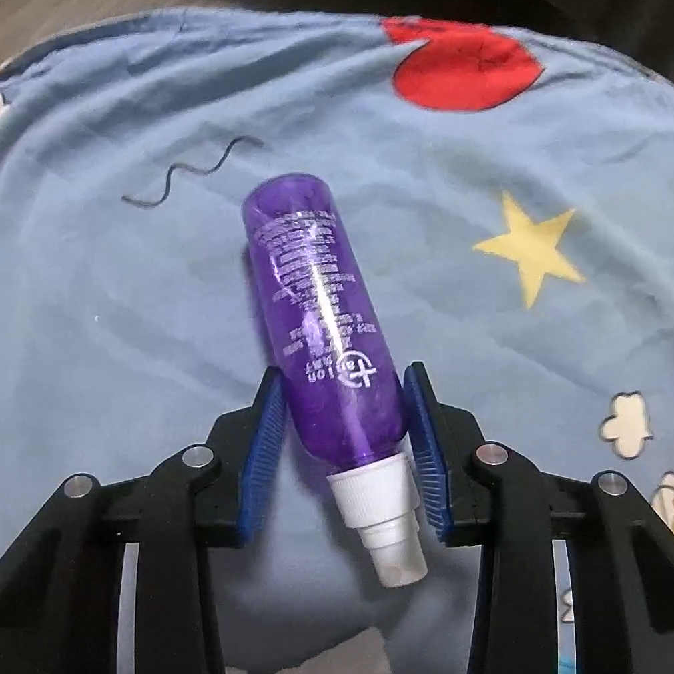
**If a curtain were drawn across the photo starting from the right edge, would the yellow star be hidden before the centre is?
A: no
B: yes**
B

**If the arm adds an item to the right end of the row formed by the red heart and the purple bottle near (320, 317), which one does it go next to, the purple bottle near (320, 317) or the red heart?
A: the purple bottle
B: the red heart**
B

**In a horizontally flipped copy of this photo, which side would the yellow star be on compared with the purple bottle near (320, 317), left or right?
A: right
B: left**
B

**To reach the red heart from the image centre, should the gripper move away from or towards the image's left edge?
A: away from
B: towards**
A

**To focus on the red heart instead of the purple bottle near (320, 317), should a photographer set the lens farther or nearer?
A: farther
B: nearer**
A

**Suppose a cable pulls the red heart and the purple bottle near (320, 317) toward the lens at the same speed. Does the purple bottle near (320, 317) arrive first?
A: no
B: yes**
B

